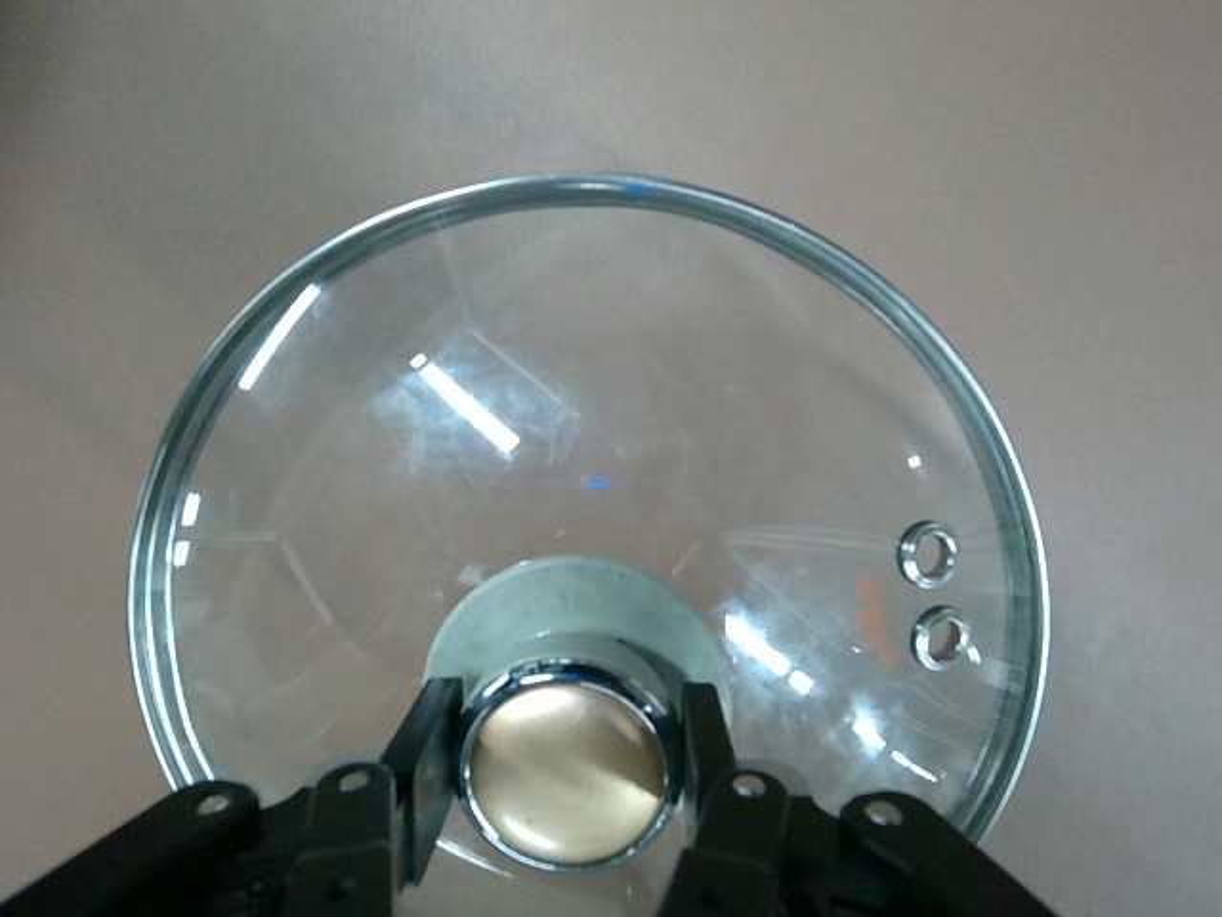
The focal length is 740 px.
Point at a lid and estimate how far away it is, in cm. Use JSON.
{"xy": [718, 405], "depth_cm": 26.3}
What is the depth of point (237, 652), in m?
0.223
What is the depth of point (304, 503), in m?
0.226
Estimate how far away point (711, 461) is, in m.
0.270
